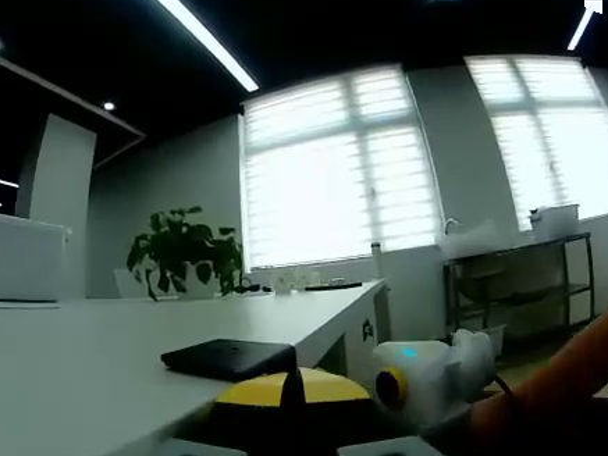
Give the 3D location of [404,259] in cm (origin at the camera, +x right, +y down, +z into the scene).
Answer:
(76.8, 23.8, 215.4)

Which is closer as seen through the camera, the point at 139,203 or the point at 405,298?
the point at 405,298

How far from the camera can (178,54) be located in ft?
7.580

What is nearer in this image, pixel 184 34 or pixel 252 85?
pixel 184 34

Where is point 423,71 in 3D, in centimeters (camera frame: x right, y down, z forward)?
(117.5, -151.4, 239.4)

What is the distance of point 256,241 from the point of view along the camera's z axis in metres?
2.679

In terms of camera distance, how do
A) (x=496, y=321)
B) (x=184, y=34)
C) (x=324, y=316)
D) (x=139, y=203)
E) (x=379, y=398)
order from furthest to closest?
(x=139, y=203) → (x=184, y=34) → (x=496, y=321) → (x=324, y=316) → (x=379, y=398)

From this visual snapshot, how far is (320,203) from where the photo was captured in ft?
8.360

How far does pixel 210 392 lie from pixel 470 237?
1.894 m

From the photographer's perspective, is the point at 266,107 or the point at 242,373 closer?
the point at 242,373

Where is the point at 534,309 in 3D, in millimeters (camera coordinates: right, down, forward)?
(1762, 612, 1655)

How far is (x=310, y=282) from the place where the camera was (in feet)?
3.415

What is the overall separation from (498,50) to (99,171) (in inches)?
218.85

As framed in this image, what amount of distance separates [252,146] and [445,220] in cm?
196.2

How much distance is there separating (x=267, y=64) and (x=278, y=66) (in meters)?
0.121

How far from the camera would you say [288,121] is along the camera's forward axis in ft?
9.182

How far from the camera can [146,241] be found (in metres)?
0.931

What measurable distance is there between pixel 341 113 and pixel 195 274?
2235 mm

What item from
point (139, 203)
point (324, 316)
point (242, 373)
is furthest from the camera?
point (139, 203)

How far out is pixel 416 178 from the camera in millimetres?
2315

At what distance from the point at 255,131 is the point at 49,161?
2.235 meters

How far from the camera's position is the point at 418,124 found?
7.823 feet

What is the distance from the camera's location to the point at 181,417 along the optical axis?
6.5cm
